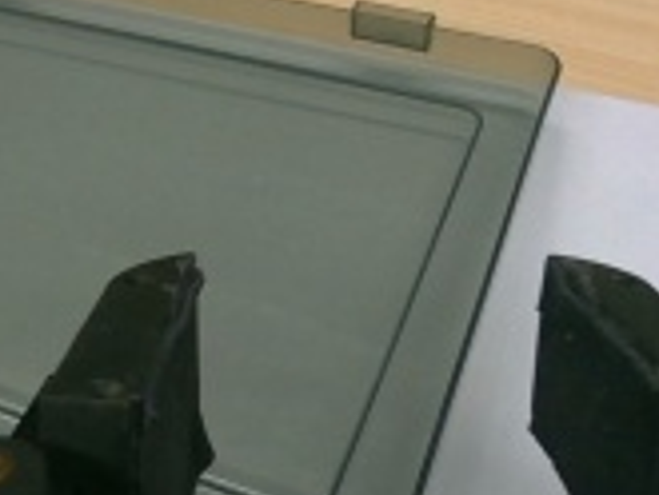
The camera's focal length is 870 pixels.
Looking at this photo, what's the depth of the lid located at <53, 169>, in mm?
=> Its depth is about 208 mm.
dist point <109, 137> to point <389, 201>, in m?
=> ~0.072 m
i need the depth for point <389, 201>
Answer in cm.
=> 19.7 cm or so.
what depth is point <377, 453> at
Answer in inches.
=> The camera is 6.2 in from point <377, 453>.
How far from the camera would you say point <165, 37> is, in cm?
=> I'd estimate 23.5 cm.
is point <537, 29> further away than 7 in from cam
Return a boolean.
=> True
